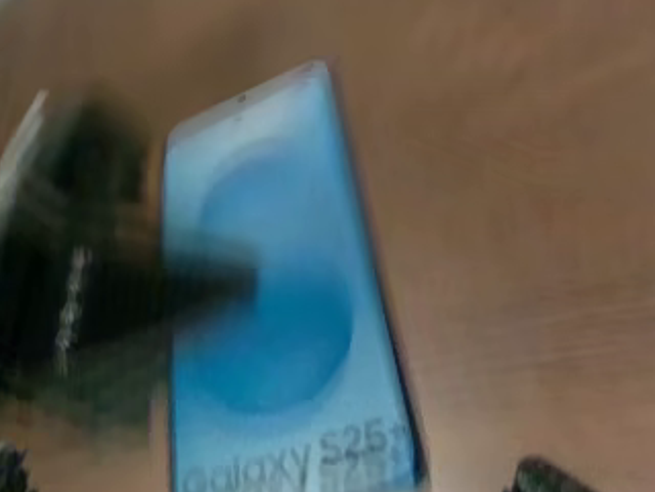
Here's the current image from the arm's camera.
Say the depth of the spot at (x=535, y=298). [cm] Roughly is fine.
35 cm

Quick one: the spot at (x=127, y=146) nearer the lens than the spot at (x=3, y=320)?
No

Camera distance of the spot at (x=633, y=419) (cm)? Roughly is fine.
33 cm

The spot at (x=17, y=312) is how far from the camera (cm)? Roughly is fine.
21 cm

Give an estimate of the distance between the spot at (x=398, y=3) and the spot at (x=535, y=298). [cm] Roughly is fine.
18 cm

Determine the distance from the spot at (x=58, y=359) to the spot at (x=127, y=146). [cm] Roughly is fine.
12 cm

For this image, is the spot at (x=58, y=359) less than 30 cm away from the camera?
Yes

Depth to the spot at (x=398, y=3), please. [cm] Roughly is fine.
37 cm

